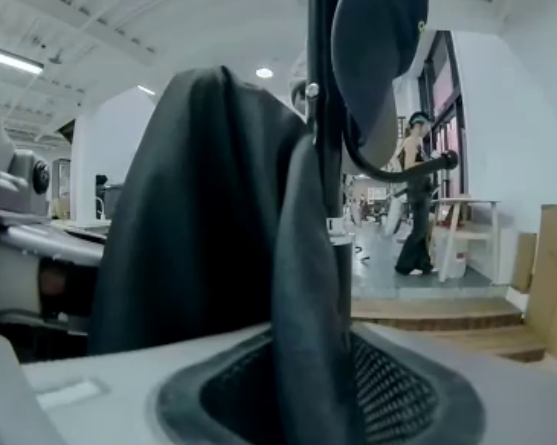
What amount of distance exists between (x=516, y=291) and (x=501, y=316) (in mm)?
312

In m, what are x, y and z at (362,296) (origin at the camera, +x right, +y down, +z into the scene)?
(0.690, 0.637, 1.809)

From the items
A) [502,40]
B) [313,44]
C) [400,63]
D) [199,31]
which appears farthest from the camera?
[199,31]

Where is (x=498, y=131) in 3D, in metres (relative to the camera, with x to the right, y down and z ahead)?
(2.151, -0.897, 1.538)

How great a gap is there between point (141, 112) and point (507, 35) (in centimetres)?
505.1

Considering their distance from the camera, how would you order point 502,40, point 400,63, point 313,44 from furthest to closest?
point 502,40 > point 313,44 > point 400,63

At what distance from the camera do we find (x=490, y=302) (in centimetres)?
132.6

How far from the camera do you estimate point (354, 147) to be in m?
0.180

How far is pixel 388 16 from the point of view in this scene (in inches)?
4.40

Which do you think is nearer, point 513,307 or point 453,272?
point 513,307

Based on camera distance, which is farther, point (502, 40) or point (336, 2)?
point (502, 40)

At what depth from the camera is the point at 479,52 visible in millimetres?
1550

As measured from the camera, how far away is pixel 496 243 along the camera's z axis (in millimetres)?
1391

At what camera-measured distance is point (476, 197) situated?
2.077m

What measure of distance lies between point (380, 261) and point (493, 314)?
4.660ft

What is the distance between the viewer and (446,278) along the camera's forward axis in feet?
5.610

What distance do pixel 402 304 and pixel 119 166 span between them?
4278 mm

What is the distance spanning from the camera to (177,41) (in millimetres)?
2136

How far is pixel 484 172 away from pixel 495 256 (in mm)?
1091

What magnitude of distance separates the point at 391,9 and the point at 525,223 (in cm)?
224.8

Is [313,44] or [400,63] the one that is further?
[313,44]

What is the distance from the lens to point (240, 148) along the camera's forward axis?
12.0 centimetres

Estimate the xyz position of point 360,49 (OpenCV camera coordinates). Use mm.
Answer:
(50, -113, 119)
